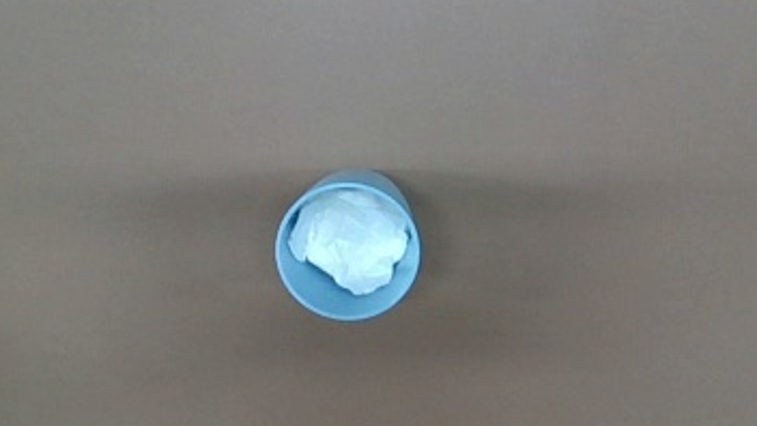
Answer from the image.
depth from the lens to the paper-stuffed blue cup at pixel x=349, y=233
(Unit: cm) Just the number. 49.3
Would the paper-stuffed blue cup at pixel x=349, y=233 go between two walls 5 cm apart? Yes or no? No
